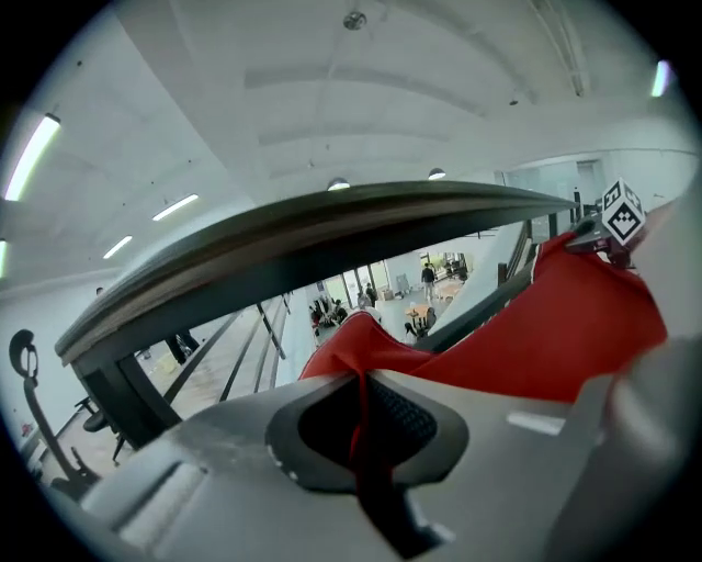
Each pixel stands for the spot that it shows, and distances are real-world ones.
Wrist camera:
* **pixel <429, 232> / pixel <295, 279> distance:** 152 millimetres.
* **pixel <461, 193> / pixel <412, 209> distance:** 94 millimetres.
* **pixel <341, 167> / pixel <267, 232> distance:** 5593 millimetres.
